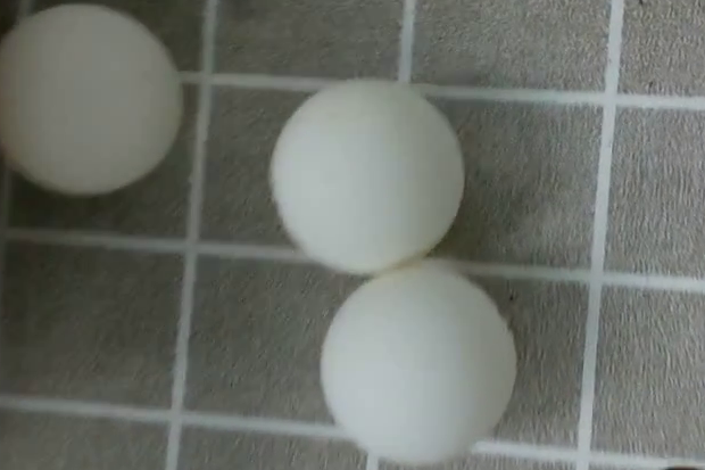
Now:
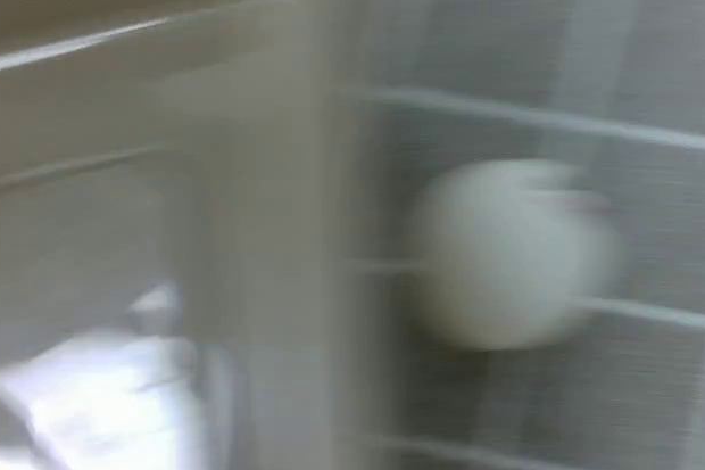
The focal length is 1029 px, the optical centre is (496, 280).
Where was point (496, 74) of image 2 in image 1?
out of view
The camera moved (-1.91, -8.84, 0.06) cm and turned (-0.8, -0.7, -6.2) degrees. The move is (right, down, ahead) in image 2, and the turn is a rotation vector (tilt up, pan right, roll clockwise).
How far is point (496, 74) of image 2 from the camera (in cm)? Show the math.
In image 1: out of view, so can't triangulate
Estimated depth ≈ 24.5 cm
